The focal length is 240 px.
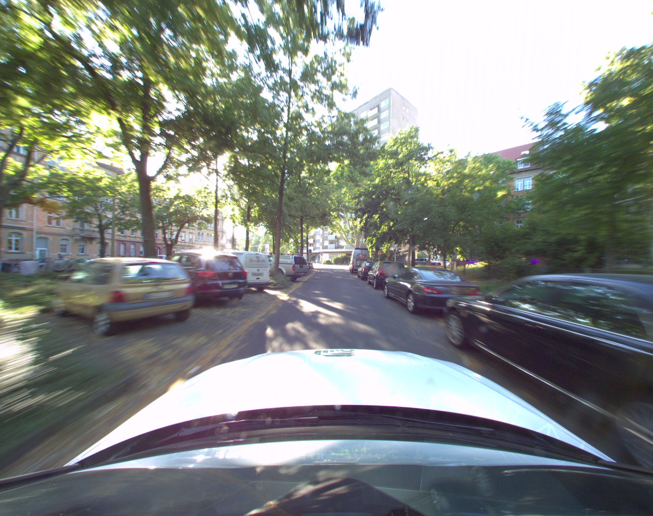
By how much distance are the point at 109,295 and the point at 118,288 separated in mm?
160

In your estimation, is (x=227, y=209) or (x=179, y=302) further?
(x=227, y=209)

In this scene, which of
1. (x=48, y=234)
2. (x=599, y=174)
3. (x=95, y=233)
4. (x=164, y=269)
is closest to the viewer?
(x=164, y=269)

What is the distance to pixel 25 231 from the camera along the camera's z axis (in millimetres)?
28500

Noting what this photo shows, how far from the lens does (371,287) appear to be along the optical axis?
42.6ft

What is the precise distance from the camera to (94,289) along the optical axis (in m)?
4.80

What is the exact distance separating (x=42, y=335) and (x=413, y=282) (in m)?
7.06

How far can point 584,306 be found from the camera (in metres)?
2.31

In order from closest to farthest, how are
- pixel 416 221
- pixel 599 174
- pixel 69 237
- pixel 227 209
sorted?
pixel 599 174 → pixel 416 221 → pixel 227 209 → pixel 69 237

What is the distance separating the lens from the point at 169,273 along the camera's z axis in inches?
207

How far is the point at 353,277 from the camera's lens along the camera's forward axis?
2044 cm

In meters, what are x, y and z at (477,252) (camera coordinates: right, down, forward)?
(7.59, -0.20, 12.69)

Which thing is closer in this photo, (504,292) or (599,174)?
(504,292)

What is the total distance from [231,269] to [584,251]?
38.4ft

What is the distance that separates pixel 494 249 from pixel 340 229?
46.9 meters

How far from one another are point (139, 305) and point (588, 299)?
21.6 feet

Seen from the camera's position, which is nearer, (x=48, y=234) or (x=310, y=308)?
(x=310, y=308)

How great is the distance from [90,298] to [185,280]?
166 centimetres

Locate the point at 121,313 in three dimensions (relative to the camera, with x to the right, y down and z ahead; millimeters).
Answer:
(-3847, 1038, 4483)

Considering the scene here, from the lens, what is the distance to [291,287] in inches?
502

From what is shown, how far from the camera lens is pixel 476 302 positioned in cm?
374

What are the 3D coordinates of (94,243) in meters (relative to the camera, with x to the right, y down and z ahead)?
(-36.10, -1.96, 37.29)

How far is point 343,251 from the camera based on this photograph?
68848 mm
